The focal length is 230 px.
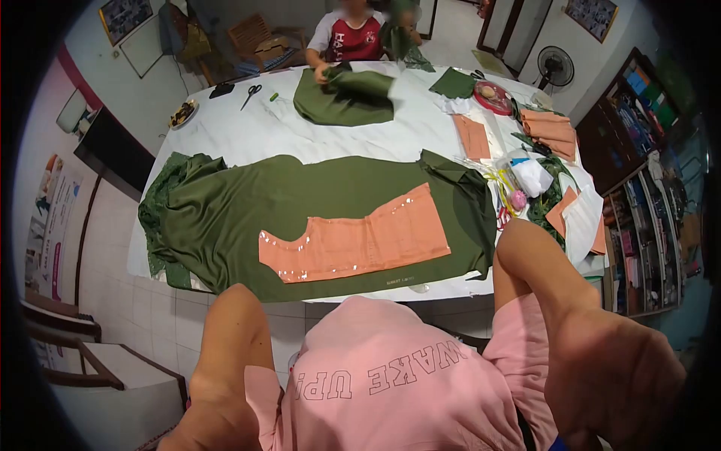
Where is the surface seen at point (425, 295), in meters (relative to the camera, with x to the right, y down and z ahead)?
(0.178, 0.209, 0.659)

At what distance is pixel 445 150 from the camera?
2.701 ft

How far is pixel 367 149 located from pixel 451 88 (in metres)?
0.59

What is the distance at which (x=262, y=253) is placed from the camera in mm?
693

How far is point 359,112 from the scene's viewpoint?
2.947ft

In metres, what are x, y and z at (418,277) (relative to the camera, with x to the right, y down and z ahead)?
(0.159, 0.157, 0.674)

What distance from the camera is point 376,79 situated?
2.596ft

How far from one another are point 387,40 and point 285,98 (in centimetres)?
56.4

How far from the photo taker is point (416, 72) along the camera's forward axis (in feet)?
3.31

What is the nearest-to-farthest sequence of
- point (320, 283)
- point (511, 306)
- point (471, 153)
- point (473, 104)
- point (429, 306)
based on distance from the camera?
point (511, 306) → point (320, 283) → point (471, 153) → point (473, 104) → point (429, 306)

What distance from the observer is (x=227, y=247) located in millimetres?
705

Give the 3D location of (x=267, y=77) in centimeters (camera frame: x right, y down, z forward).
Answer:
(-55.9, -83.8, 101.5)

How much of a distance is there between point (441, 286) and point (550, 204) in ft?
1.86

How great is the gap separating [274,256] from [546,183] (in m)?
1.00

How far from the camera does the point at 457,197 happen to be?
76.1 cm

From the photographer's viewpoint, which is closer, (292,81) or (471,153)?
(471,153)

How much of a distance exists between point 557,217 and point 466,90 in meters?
0.77

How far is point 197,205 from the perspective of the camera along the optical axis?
0.69m

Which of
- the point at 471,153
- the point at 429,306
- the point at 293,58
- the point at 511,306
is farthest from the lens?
the point at 293,58

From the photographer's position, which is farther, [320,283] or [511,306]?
[320,283]

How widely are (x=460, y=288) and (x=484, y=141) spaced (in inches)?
24.10

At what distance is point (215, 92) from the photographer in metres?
0.99
